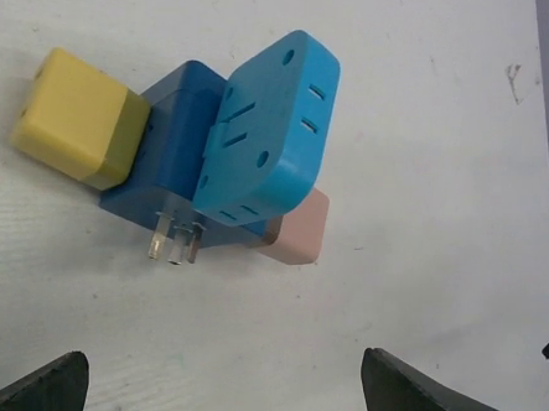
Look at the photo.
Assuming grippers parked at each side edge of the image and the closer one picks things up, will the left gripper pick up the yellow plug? yes
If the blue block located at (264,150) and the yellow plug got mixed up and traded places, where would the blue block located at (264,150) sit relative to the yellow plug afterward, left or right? left
